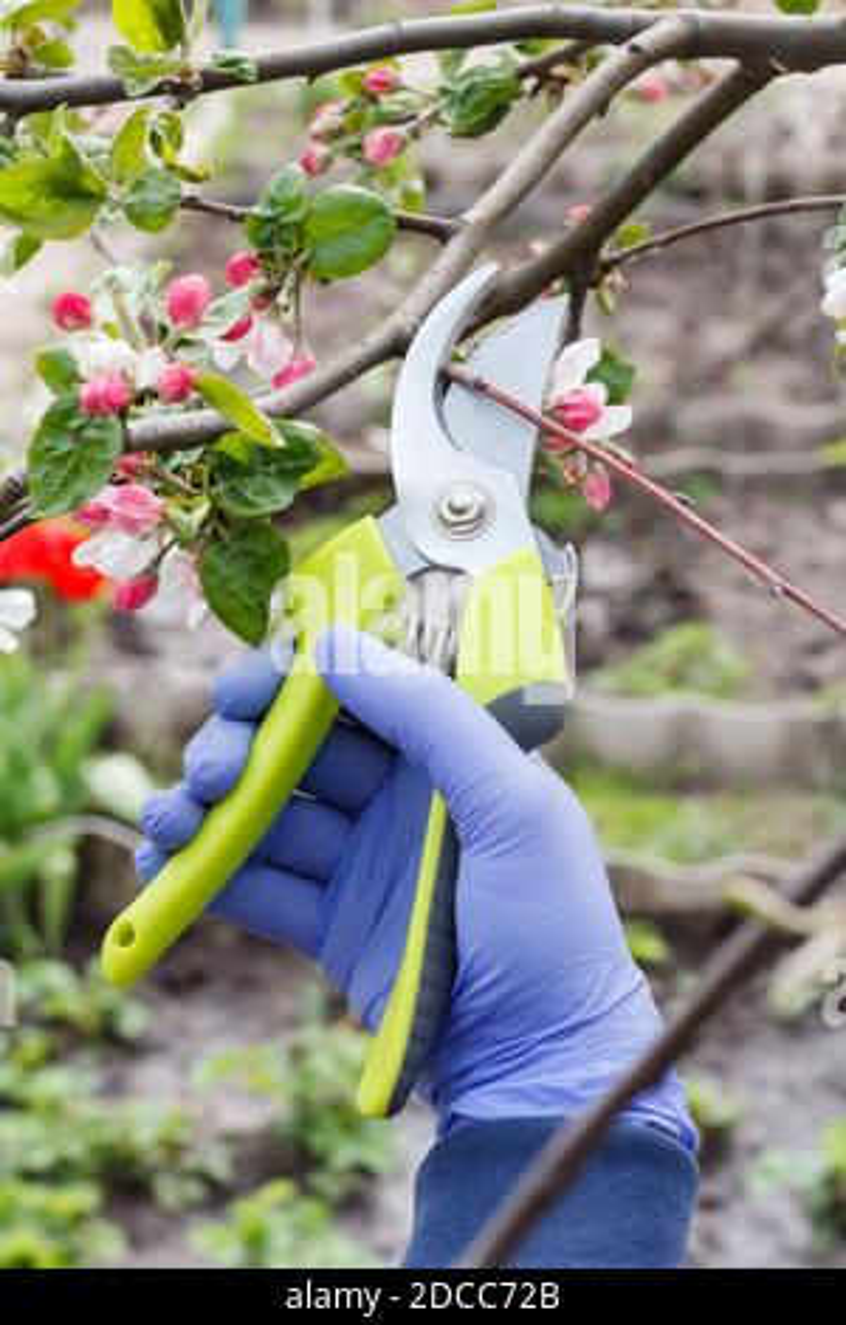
Q: How much distance separates the camera from the green shear handle located at (534, 714) (meters)? Answer in JSON.
A: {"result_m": 0.874}
Q: Based on this photo, what's the distance between the pruning shear located at (373, 587) and the shear metal blade located at (466, 449) (meters)? Answer in JSON.
A: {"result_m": 0.042}
Q: What's the camera depth reading for the pruning shear located at (373, 587) (meters)? Answer in JSON.
A: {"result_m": 0.889}
Q: Please verify whether the lens is less than 2m from the shear metal blade located at (466, 449). Answer in JSON.
A: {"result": true}
